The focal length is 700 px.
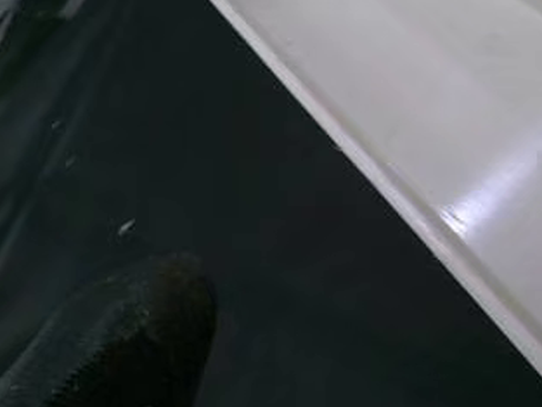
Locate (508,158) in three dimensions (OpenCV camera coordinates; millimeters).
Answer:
(51, -10, 144)

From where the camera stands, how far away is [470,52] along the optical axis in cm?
16.8

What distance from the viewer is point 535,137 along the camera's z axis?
0.472ft

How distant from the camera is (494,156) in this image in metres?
0.15

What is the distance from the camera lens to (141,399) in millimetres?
79

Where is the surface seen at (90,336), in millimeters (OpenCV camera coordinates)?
(-18, 14, 75)

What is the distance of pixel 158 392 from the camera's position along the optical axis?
0.08 meters

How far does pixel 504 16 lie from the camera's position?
0.17 meters

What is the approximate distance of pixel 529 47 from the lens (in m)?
0.16

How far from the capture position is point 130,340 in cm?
7.7

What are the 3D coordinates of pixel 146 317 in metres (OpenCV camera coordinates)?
(-0.014, 0.013, 0.081)

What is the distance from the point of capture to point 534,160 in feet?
0.46
